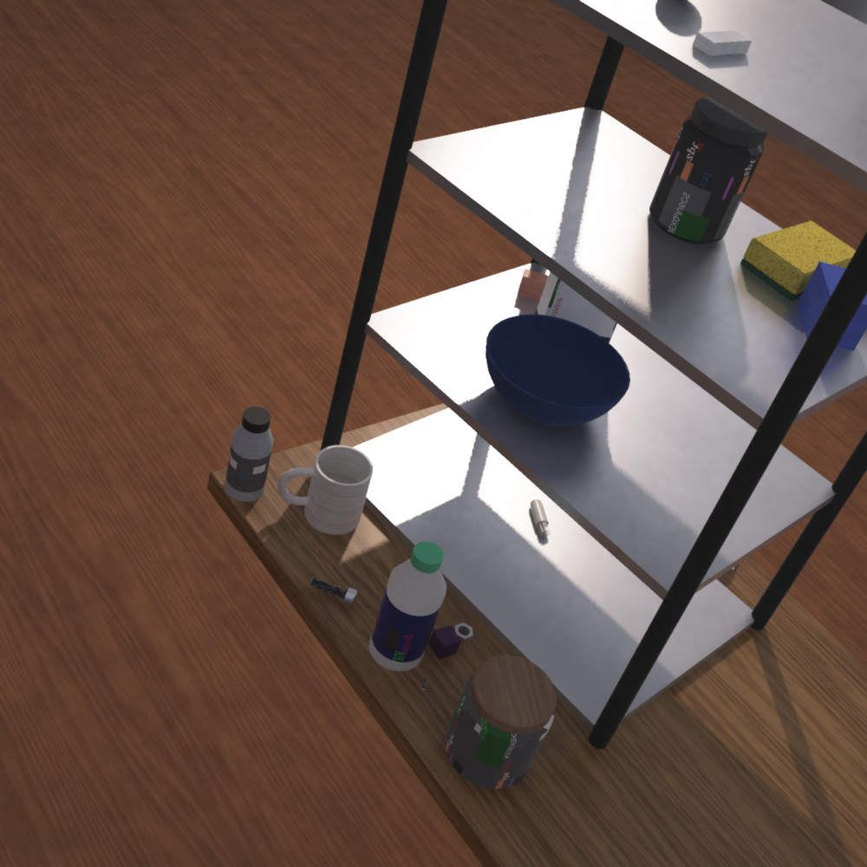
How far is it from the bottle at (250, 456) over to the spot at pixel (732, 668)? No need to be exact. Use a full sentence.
The distance separating the bottle at (250, 456) and the spot at pixel (732, 668) is roughly 59 cm.
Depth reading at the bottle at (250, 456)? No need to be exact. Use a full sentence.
The range from the camera to the bottle at (250, 456) is 127 cm.
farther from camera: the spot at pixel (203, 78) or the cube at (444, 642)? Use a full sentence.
Measured from the camera, the farther of the spot at pixel (203, 78) and the cube at (444, 642) is the spot at pixel (203, 78).
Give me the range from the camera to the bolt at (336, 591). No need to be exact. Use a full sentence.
The distance from the camera to the bolt at (336, 591) is 123 cm.
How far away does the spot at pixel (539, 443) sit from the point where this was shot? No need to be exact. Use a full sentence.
The estimated depth of the spot at pixel (539, 443) from the camera is 116 cm.
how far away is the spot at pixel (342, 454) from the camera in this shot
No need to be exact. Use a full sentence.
The distance between the camera and the spot at pixel (342, 454) comes out to 131 cm.
